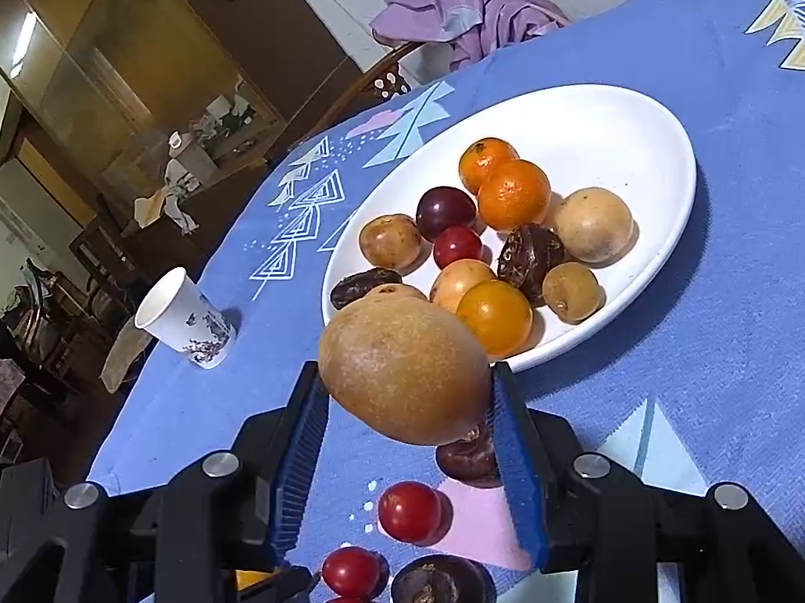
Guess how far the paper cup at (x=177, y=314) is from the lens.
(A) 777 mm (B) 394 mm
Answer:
B
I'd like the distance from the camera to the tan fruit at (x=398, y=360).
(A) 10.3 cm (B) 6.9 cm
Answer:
A
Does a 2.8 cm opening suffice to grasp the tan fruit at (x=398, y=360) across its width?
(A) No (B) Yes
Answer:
A
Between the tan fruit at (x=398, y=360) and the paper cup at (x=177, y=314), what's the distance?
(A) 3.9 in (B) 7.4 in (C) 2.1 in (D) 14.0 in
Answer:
D
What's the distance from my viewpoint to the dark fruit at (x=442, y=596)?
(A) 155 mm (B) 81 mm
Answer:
A
